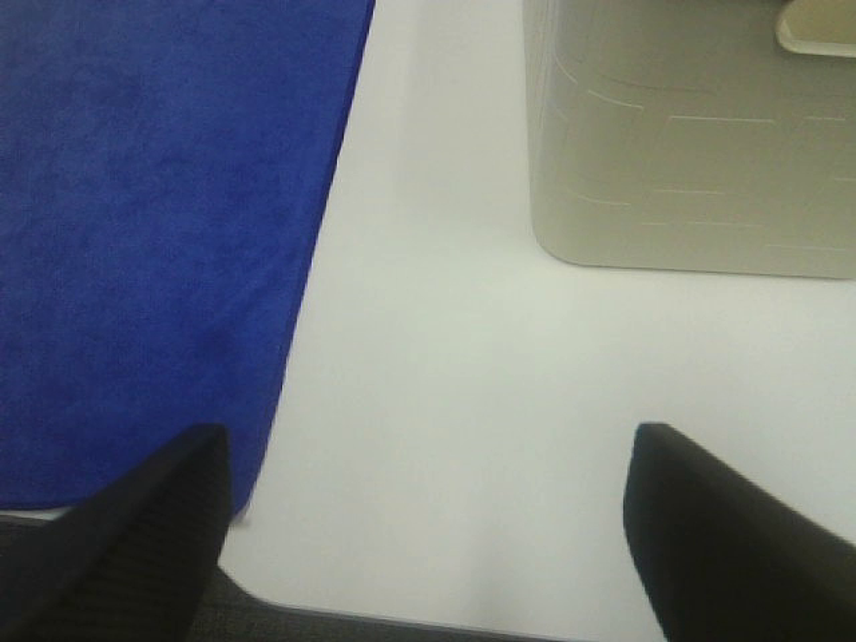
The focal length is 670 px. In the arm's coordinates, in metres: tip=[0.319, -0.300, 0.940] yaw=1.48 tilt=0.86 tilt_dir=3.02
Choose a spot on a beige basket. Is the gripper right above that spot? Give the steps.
Beige basket: pixel (682, 149)
Going straight down, the gripper lands at: (397, 585)
Gap right in the image ≈ 0.125 m
Gap up in the image ≈ 0.178 m
Image right, in the arm's axes = (cos(yaw), sin(yaw)) = (cos(1.48), sin(1.48)) = (0.091, 0.996)
Image up, in the arm's axes = (-sin(yaw), cos(yaw)) = (-0.996, 0.091)
Move = gap right * image right + gap up * image up = 0.125 * (0.091, 0.996) + 0.178 * (-0.996, 0.091) = (-0.166, 0.141) m
Goal = tip + move = (0.319, -0.300) + (-0.166, 0.141) = (0.153, -0.159) m
Distance to move = sqrt((-0.166)^2 + 0.141^2) = 0.218 m
Lined up (within 0.02 m)? 0.218 >= 0.02, so no
